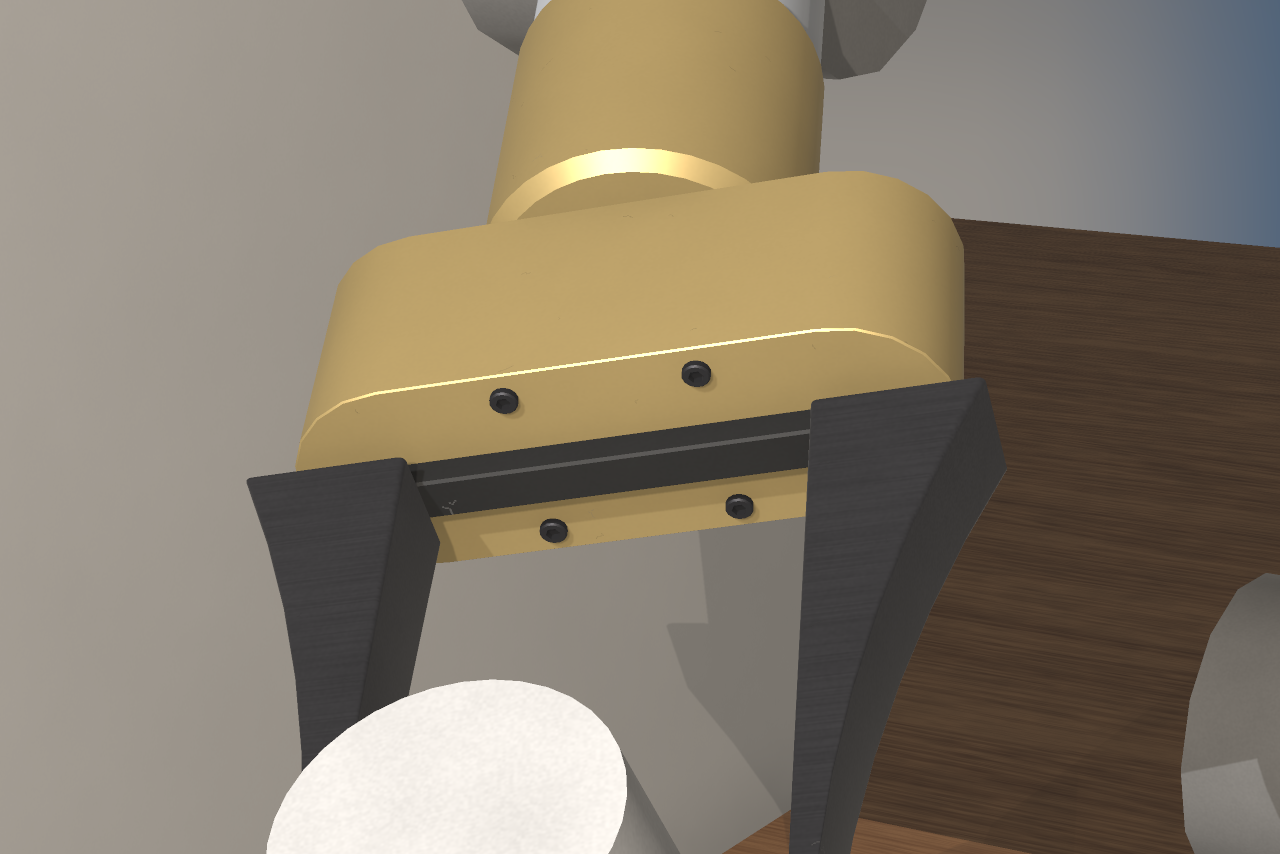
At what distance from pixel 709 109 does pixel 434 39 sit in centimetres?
34.2

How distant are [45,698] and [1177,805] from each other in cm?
220.7

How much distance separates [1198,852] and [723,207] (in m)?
0.276

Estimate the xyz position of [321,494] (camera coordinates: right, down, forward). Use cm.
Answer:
(-5.5, 1.2, 52.1)

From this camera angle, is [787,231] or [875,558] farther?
[787,231]

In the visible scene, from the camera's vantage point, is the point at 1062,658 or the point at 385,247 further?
the point at 1062,658

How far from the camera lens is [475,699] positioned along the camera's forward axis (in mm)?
417

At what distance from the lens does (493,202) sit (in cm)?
56.0

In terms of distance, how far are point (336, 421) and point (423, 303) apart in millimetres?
27

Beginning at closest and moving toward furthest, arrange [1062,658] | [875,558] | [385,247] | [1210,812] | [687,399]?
[875,558], [687,399], [385,247], [1210,812], [1062,658]

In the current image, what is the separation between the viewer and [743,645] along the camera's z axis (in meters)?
1.081

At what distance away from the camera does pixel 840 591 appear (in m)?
0.474

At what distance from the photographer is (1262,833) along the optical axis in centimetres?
72.0

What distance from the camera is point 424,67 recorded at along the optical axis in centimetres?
87.8

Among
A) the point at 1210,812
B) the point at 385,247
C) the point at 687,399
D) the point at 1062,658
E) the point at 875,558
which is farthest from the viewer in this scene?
the point at 1062,658

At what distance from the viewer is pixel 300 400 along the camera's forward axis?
2.778ft

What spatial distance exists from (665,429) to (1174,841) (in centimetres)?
233.3

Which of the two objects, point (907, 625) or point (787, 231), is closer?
point (907, 625)

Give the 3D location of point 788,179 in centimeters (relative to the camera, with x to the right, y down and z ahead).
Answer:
(2.6, -4.4, 53.6)

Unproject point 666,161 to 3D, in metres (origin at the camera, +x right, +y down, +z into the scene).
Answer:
(0.005, -0.047, 0.539)

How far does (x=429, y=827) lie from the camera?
0.402 meters

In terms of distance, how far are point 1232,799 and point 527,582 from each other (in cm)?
29.7

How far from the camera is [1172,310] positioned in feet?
16.580
